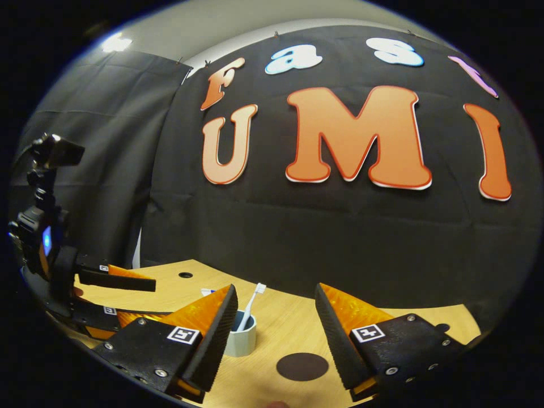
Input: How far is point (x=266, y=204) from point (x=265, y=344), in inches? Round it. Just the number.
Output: 16
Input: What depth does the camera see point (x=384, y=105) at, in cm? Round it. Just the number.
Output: 31
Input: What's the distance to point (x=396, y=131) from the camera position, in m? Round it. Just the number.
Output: 0.30
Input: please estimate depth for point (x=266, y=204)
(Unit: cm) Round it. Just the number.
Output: 50
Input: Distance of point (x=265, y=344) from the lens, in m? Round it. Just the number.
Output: 0.24
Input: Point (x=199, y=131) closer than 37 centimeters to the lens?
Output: No
